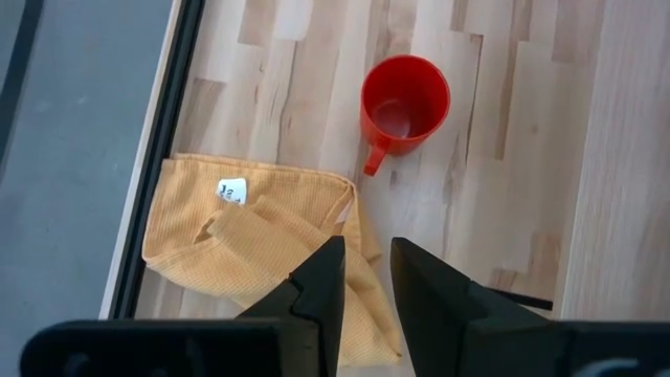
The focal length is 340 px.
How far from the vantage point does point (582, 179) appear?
260mm

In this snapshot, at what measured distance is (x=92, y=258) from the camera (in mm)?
1436

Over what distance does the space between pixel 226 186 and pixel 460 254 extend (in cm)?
29.0

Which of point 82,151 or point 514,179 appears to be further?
point 82,151

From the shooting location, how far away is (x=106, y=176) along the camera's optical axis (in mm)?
1472

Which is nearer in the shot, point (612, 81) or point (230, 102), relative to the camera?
point (612, 81)

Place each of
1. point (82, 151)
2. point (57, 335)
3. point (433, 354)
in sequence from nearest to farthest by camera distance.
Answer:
point (57, 335) → point (433, 354) → point (82, 151)

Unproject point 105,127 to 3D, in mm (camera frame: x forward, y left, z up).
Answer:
(1494, 1036, 287)

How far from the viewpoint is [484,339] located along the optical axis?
0.185 feet

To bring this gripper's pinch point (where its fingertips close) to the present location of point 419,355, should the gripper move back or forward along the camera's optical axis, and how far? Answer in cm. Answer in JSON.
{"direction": "back", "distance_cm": 2.5}

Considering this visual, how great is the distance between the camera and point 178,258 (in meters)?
0.357

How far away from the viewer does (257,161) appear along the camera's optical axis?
0.417 meters

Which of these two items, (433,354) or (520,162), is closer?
(433,354)

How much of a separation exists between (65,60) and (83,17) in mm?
216

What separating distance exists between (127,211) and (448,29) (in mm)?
456

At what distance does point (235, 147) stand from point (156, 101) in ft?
0.366

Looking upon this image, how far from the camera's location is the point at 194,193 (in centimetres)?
41.2

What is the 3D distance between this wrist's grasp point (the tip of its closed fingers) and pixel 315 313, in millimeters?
52

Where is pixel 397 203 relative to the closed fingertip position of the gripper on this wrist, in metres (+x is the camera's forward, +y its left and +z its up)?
(0.299, -0.061, 0.005)

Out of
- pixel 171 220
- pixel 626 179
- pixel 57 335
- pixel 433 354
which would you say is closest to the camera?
pixel 57 335

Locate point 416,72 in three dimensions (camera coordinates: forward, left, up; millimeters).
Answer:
(348, -81, 122)

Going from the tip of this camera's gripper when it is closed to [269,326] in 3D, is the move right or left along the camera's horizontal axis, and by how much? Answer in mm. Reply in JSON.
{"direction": "left", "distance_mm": 17}

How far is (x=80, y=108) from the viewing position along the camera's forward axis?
1.507 m

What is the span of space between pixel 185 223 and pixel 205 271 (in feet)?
0.262

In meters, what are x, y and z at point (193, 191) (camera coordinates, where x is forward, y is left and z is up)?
(0.412, 0.177, 0.001)

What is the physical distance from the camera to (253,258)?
28.8 centimetres

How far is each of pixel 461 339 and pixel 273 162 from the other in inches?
14.70
